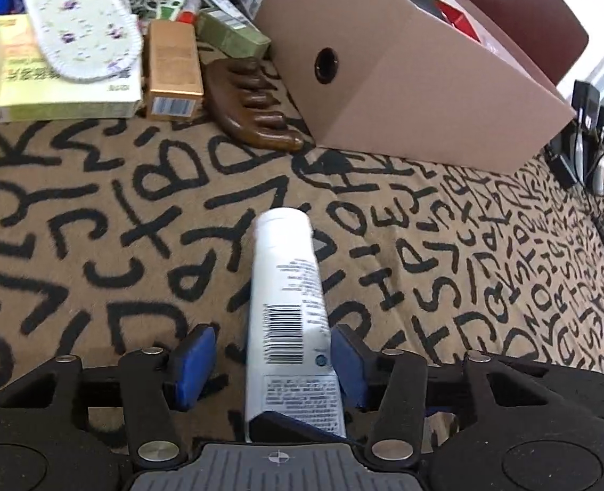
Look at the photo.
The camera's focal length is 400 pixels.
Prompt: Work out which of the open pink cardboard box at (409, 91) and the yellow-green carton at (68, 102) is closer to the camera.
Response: Closer: the yellow-green carton

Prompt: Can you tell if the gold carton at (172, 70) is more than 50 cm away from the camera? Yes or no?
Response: No.

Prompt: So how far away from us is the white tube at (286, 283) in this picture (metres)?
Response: I'd say 0.163 m.

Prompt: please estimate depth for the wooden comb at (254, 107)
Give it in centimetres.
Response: It's 26.1 cm away.

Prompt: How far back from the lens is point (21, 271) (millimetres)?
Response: I'd estimate 136 mm.

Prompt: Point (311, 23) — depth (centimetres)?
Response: It's roughly 26.6 cm from the lens.

